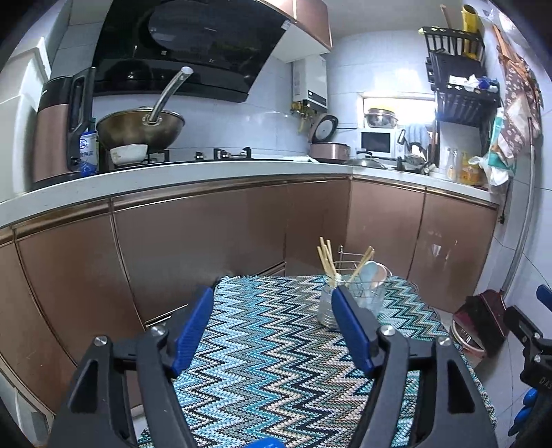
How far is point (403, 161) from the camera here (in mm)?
1310

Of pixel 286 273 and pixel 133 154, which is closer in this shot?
pixel 133 154

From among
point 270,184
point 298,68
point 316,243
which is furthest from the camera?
point 298,68

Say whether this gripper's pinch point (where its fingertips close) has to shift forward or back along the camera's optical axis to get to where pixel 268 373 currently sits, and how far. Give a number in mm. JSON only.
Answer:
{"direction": "forward", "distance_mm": 187}

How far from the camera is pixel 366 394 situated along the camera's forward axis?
0.251 m

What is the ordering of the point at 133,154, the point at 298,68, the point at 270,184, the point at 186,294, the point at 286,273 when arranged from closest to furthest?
1. the point at 133,154
2. the point at 186,294
3. the point at 270,184
4. the point at 286,273
5. the point at 298,68

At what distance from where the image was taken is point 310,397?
26.4 cm

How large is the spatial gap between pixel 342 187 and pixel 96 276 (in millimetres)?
1124

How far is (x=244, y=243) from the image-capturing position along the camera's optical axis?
65.9 cm

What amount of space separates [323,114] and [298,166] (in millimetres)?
1038

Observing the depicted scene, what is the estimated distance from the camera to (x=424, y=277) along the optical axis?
963 millimetres

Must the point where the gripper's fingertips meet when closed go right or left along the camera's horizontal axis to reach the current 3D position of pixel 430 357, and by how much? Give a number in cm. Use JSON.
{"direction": "right", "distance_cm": 6.7}

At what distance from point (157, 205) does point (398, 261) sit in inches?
47.00

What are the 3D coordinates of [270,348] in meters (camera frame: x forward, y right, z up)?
(0.376, -0.004, -0.230)

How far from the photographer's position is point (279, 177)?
2.305 ft

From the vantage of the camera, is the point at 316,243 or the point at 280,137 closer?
the point at 316,243

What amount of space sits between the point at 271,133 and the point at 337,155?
1.729 feet

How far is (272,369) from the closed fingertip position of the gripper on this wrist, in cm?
28.7

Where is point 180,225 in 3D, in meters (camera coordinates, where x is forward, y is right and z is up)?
(0.482, -0.225, 0.015)

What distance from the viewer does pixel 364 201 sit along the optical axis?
1.136 m

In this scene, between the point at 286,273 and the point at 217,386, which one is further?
the point at 286,273

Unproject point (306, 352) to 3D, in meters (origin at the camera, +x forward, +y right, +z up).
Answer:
(0.363, 0.064, -0.234)

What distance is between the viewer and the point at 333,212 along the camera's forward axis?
1.069 metres

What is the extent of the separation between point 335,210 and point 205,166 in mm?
770

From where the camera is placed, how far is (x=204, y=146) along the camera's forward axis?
1.046 metres

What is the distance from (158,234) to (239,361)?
0.328 meters

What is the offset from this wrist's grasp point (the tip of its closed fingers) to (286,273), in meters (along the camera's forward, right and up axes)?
(0.745, 0.058, -0.137)
